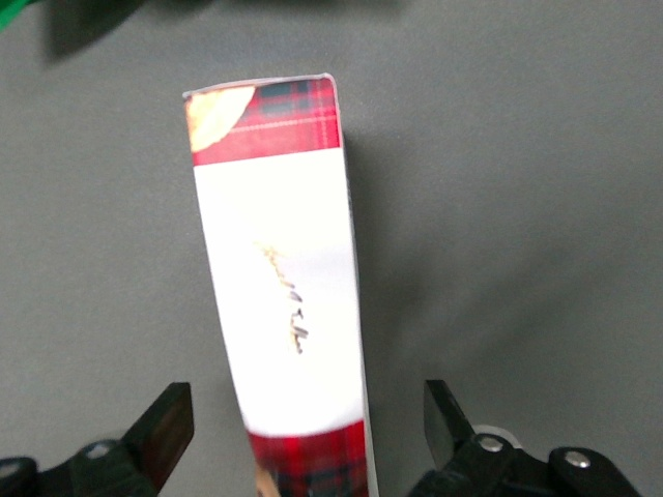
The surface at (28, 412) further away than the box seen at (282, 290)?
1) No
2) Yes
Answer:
2
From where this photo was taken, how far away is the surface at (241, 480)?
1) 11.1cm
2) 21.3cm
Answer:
2
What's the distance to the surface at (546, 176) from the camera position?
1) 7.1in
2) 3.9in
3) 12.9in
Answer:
1
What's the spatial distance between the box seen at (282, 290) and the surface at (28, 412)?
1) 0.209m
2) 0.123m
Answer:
1
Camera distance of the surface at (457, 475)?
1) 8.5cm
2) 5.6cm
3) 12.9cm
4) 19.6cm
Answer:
1
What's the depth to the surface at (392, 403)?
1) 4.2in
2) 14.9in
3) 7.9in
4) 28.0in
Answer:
3
